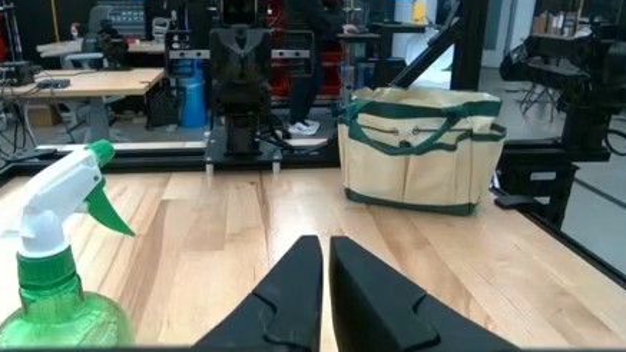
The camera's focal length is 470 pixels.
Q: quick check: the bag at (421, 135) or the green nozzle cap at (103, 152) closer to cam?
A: the green nozzle cap
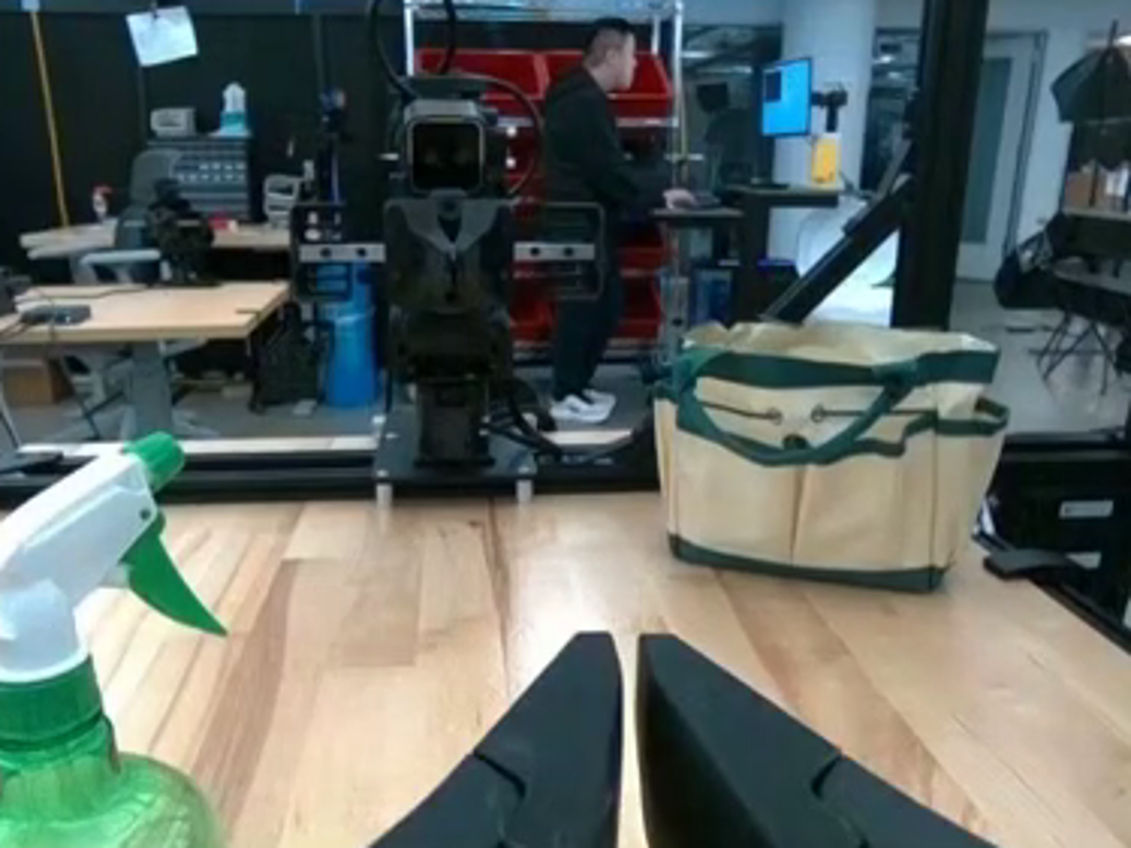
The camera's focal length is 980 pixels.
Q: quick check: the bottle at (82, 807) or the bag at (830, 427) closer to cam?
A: the bottle
